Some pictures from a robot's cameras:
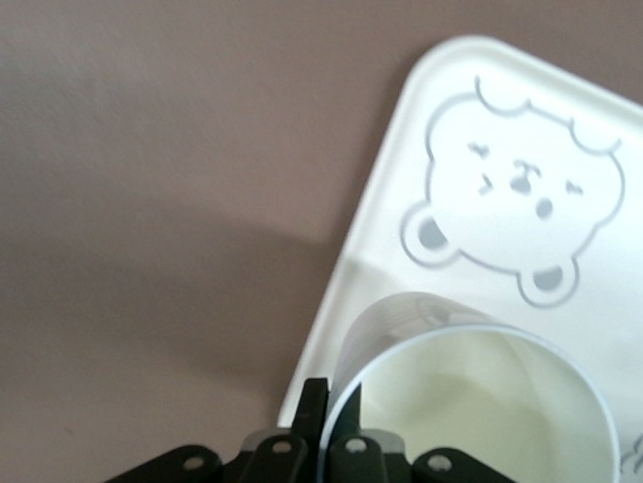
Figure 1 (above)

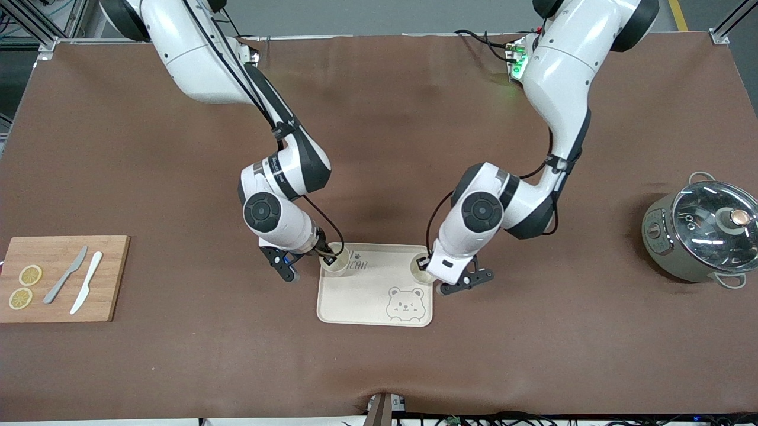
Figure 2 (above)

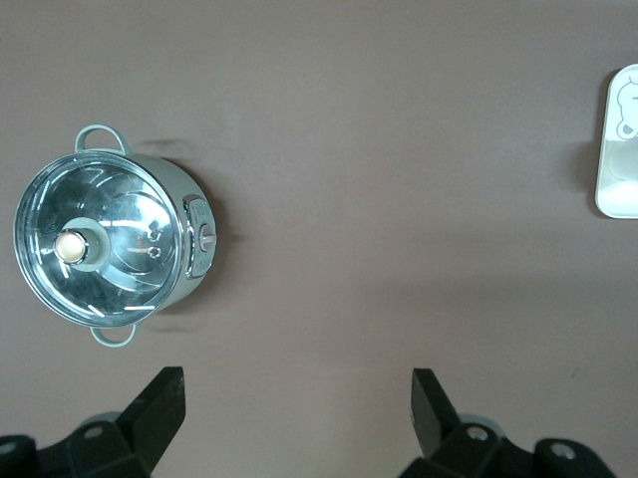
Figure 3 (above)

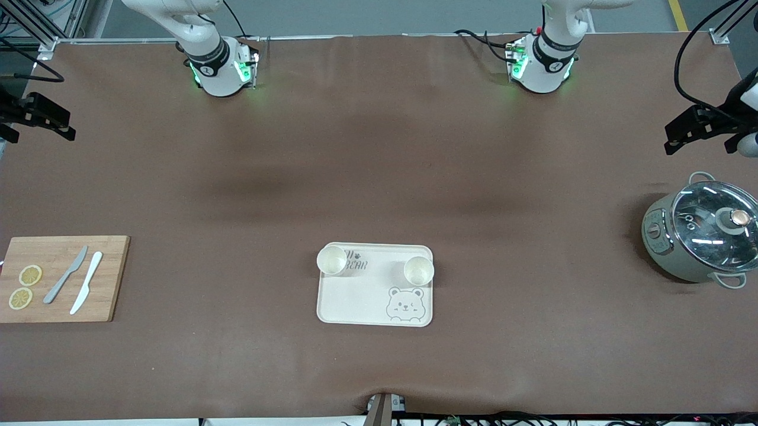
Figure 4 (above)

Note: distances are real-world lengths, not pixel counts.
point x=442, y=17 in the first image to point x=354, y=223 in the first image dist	0.10 m.
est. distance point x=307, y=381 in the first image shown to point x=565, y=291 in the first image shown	0.14 m.
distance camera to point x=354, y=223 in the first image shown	0.23 m.
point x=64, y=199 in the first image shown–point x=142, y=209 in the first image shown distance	0.03 m.
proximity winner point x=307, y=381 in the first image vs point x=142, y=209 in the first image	Point x=307, y=381 in the first image.
